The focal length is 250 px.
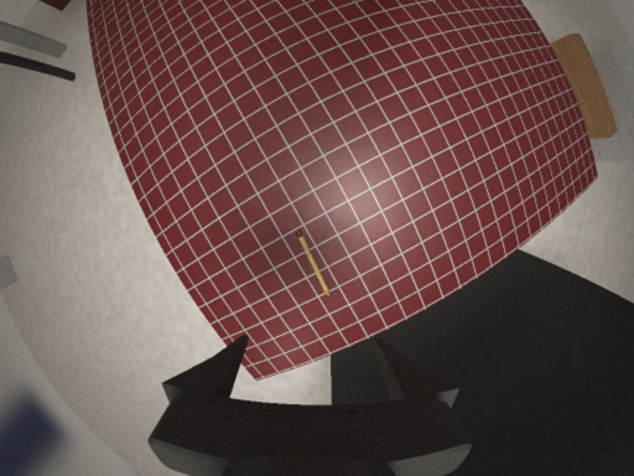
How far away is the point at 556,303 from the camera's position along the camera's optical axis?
0.48 m

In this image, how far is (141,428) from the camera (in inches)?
58.93

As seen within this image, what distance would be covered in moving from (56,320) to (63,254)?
0.86 m

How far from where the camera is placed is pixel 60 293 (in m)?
1.20

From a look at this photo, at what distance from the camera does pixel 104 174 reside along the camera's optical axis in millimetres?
996

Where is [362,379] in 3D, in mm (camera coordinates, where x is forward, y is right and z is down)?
(728, 151, 473)

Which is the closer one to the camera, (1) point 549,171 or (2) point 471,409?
(1) point 549,171

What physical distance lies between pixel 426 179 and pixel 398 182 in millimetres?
45

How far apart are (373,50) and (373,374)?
858 millimetres

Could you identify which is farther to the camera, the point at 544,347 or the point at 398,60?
the point at 544,347

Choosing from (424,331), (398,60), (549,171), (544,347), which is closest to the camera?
(398,60)

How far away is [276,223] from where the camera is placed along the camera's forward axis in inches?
13.92

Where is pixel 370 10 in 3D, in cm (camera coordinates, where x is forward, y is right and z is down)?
(27.4, 8.6, -36.4)

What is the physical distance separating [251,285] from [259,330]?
83 mm

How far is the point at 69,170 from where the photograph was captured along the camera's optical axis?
992 mm

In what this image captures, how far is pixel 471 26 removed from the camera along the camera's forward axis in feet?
0.87

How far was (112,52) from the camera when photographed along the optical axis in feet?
0.94
